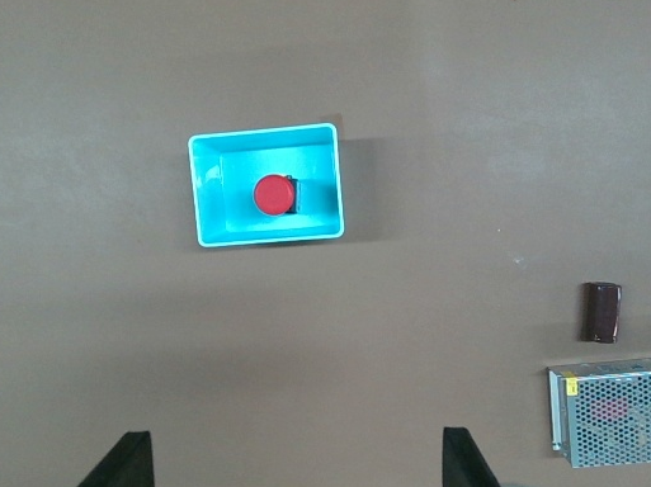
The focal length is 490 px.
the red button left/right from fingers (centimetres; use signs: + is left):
4.4
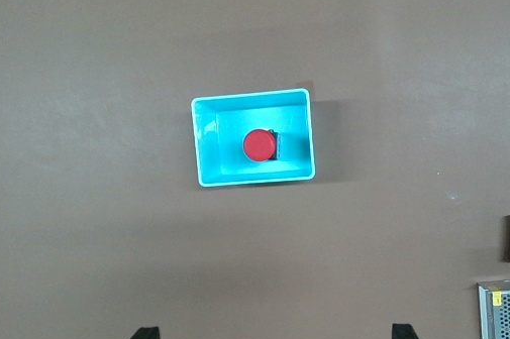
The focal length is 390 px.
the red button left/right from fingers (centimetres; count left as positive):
4.0
